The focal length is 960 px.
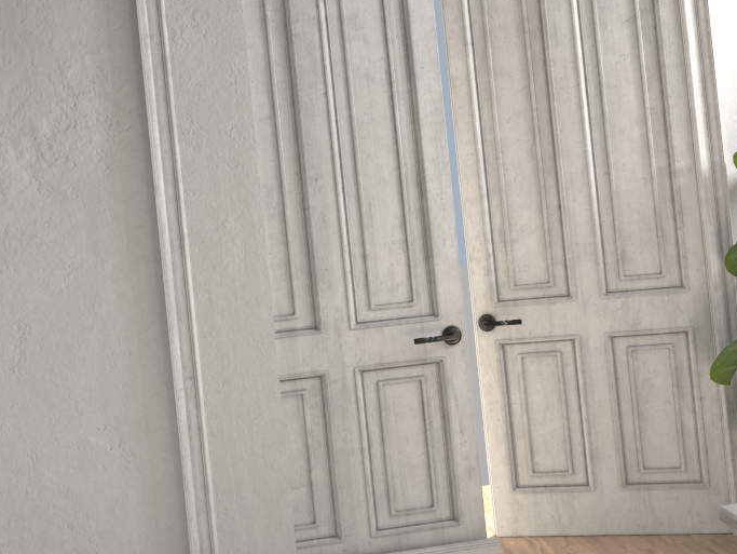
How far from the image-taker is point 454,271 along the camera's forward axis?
3984 mm

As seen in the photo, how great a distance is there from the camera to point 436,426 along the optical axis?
4.01 m

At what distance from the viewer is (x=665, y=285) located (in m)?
4.15

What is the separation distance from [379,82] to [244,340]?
1195mm

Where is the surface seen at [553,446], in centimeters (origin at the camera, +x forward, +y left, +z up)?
(435, -84, -77)

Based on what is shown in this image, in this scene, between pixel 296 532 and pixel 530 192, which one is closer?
pixel 296 532

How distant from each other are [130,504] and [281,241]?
1.20 m

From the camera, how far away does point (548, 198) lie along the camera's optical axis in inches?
168

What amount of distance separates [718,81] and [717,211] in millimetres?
562

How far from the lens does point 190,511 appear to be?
12.6 ft

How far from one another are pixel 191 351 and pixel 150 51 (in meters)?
1.20

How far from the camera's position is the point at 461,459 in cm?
400

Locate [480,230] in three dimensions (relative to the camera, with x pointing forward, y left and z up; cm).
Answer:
(436, -51, 21)

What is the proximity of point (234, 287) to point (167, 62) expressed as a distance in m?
0.94

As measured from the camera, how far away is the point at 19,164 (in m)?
3.79

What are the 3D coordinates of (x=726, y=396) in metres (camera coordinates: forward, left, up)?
(4.08, -1.54, -0.51)

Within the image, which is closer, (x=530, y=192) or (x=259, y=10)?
(x=259, y=10)

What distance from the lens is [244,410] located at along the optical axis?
3.89 metres

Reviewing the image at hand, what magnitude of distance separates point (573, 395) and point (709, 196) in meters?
1.07

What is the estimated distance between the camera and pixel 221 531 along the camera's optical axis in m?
3.90

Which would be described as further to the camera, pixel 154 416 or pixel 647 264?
pixel 647 264
